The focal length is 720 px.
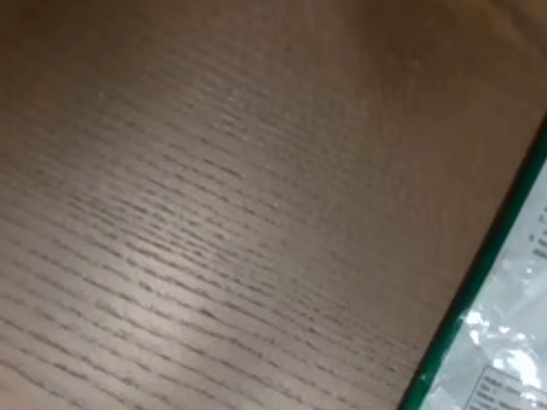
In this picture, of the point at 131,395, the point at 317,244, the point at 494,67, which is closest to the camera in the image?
the point at 494,67

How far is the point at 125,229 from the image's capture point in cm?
24.7

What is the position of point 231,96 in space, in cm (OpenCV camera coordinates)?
(-1.2, -3.4, 23.3)

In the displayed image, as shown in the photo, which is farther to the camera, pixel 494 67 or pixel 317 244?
pixel 317 244

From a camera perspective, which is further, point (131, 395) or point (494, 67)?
point (131, 395)

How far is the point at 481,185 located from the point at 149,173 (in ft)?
0.35

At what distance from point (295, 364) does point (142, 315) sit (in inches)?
2.10

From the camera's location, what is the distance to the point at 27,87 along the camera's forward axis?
0.24 m

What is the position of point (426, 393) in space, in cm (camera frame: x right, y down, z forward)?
(5.2, 6.4, 24.0)

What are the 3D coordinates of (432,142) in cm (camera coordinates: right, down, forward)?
(5.2, -2.0, 22.9)

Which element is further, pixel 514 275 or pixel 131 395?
pixel 131 395

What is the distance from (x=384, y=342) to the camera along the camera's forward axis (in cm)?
24.6

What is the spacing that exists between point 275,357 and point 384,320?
3.9 centimetres

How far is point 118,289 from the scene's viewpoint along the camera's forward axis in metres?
0.25

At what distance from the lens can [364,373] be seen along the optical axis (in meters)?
0.25

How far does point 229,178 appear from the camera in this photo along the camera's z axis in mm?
239

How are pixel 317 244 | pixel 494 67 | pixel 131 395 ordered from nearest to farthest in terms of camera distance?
pixel 494 67 → pixel 317 244 → pixel 131 395

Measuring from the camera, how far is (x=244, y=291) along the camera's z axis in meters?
0.25

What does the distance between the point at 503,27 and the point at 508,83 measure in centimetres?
1.7

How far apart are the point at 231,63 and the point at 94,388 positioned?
120mm

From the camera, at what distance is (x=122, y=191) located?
0.802 ft

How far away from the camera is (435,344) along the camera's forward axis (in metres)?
0.24

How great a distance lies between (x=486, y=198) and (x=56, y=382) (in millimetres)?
158
